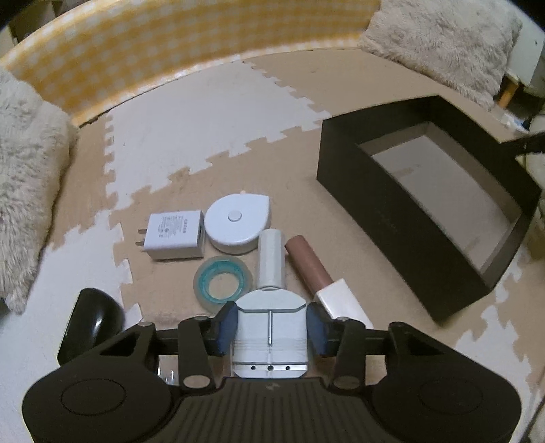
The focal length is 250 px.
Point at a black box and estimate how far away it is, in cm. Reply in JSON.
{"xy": [458, 219], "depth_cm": 21.0}
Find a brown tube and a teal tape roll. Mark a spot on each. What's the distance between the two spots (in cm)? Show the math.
Brown tube: at (307, 263), depth ≈ 17.3 cm
Teal tape roll: at (214, 266), depth ≈ 19.0 cm
Offset across the image ≈ 6.8 cm
Depth offset = 19.0 − 17.3 = 1.7 cm
Straight-line distance = √(offset across the image² + depth offset²) = √(6.8² + 1.7²) = 7.0 cm
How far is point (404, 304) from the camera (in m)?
0.18
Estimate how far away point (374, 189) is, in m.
0.17
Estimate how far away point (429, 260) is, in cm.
14.9
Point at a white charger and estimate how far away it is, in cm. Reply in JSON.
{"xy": [174, 235], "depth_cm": 18.9}
